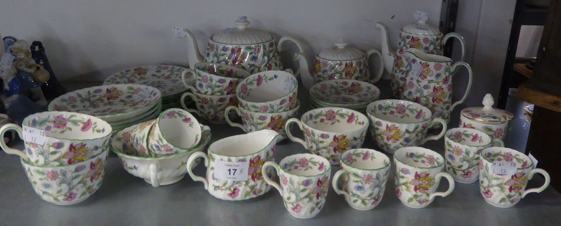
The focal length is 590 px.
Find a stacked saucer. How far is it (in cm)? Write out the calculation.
Location: (113, 103)
Endpoints: (50, 103), (161, 104)
Span in pixels = sqrt((161 - 50)^2 + (104 - 103)^2) = 111 px
True span ≈ 17.0 cm
Distance from the camera = focal length * true span / span in pixels = 590 * 17.0 / 111 = 90.4 cm
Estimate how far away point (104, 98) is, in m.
0.929
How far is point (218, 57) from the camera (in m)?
0.967
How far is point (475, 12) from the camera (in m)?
1.001
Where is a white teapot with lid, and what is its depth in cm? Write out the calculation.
Location: (240, 48)
Endpoints: (189, 47), (302, 50)
Span in pixels = sqrt((302 - 189)^2 + (50 - 47)^2) = 113 px
True span ≈ 18.5 cm
Distance from the camera = focal length * true span / span in pixels = 590 * 18.5 / 113 = 96.6 cm
